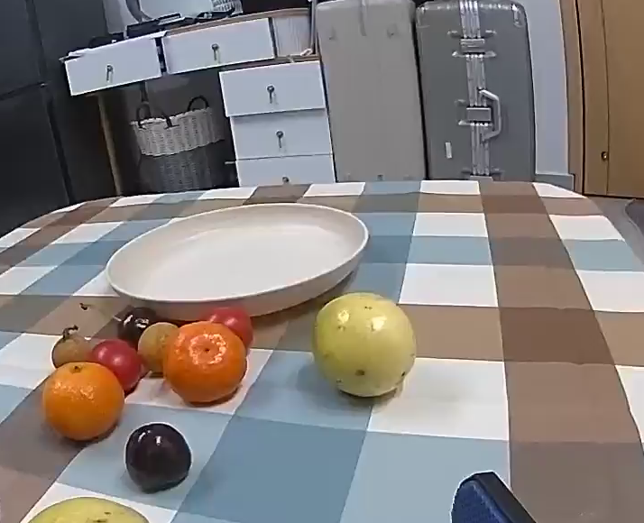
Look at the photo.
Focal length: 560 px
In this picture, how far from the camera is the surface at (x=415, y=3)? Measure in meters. About 2.378 meters
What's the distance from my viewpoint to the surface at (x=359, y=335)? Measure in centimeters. About 30.4 centimeters
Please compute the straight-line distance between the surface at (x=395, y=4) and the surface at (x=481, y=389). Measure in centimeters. About 223.3 centimeters
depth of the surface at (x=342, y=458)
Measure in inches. About 10.8 inches
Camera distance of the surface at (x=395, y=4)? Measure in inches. About 86.6 inches
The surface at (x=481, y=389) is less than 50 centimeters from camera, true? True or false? True
